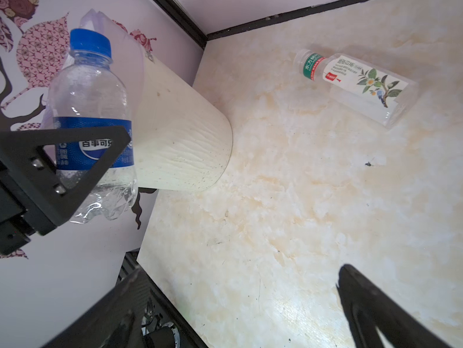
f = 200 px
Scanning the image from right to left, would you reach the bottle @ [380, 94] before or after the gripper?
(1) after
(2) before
2
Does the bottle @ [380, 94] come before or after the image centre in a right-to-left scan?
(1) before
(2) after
1
